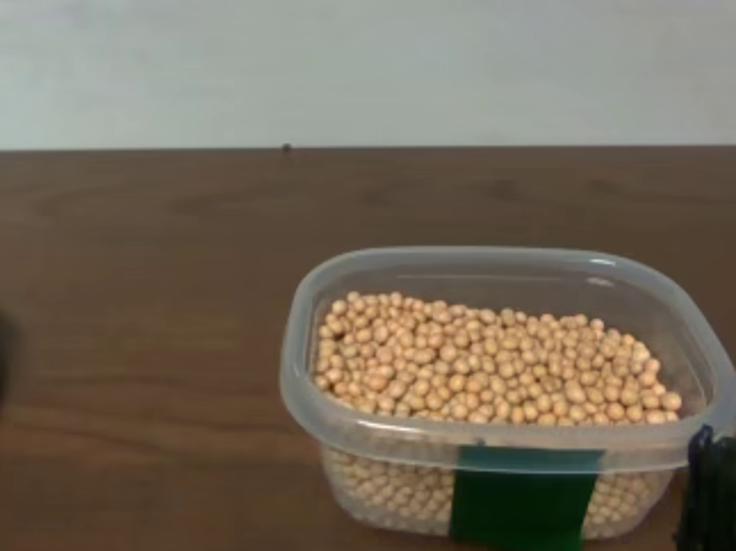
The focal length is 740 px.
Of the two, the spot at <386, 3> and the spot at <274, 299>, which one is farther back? The spot at <386, 3>.
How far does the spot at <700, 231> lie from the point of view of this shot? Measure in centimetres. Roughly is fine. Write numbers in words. Fifty centimetres.
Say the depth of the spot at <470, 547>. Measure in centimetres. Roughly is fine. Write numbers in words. Twenty-nine centimetres.
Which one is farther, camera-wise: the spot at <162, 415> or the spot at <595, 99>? The spot at <595, 99>.
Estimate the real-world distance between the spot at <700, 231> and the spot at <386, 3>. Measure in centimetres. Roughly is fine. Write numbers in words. Twenty-seven centimetres.
